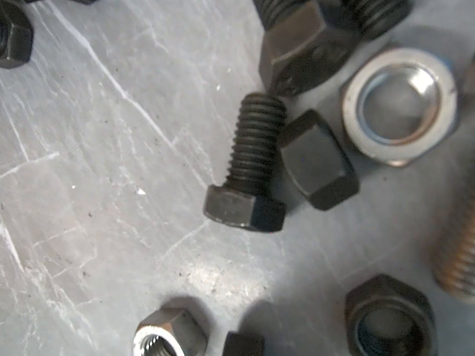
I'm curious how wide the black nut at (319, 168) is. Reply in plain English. The real width of the black nut at (319, 168) is roughly 0.5 inches.
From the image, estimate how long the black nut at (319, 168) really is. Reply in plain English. The longest measurement of the black nut at (319, 168) is around 0.9 inches.
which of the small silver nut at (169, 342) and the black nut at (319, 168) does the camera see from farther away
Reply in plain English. In terms of distance to the camera, between the small silver nut at (169, 342) and the black nut at (319, 168) the larger belongs to the small silver nut.
